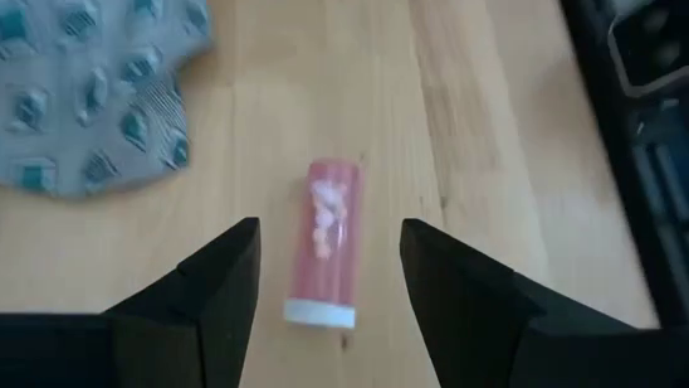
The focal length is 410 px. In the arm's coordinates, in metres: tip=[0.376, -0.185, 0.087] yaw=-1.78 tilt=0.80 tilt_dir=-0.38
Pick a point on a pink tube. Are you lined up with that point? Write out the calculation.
Pink tube: pixel (318, 305)
Where the gripper would land if lowered straight down: (291, 274)
Offset right in the picture ≈ 0.009 m
Offset up in the picture ≈ -0.012 m
Picture right, in the arm's axes = (cos(yaw), sin(yaw)) = (cos(-1.78), sin(-1.78)) = (-0.208, -0.978)
Picture up, in the arm's axes = (-sin(yaw), cos(yaw)) = (0.978, -0.208)
Move = offset right × picture right + offset up × picture up = 0.009 × (-0.208, -0.978) + (-0.012) × (0.978, -0.208) = (-0.014, -0.006) m
Target = tip + move = (0.376, -0.185) + (-0.014, -0.006) = (0.362, -0.191) m
Distance to move = √((-0.014)² + (-0.006)²) = 0.015 m
Lined up (within 0.02 m)? 0.015 < 0.02, so yes
